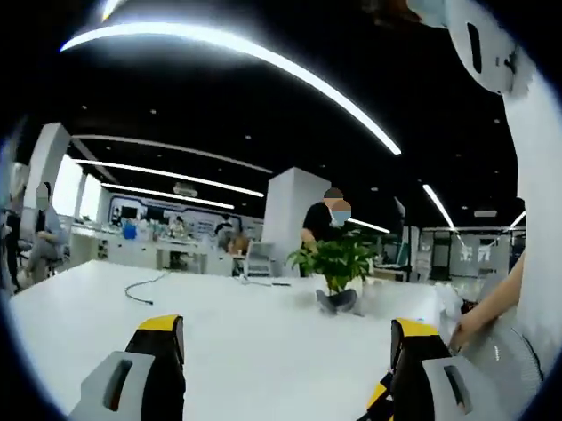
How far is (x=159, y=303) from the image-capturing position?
468 millimetres

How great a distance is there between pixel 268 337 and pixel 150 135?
3.805m

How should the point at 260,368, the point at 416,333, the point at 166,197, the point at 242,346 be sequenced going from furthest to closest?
the point at 166,197, the point at 242,346, the point at 260,368, the point at 416,333

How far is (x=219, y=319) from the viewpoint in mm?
466

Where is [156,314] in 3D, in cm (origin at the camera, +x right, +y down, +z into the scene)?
(-35.6, 28.0, 38.3)

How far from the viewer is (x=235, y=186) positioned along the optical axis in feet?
17.322

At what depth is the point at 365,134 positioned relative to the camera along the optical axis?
2408 millimetres

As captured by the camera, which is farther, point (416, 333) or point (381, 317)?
point (381, 317)

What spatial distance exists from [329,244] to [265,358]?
0.584 meters

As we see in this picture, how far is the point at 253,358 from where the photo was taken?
11.61 inches

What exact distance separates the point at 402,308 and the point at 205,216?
5.598 meters

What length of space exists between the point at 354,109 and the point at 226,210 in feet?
15.860

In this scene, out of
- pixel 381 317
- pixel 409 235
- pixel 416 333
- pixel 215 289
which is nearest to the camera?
pixel 416 333

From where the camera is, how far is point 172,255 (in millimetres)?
4302

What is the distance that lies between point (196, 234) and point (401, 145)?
214.51 inches

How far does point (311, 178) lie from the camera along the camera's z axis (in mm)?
3716

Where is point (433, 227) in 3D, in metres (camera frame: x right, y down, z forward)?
(5.605, 0.497, 5.252)

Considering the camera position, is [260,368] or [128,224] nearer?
[260,368]

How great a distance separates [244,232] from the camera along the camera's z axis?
5.862m

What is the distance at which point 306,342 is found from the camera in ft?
1.261

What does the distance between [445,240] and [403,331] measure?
7001mm

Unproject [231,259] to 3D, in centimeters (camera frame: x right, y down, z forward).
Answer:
(-74.8, 73.1, 269.7)

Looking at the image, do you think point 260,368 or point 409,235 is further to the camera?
point 409,235
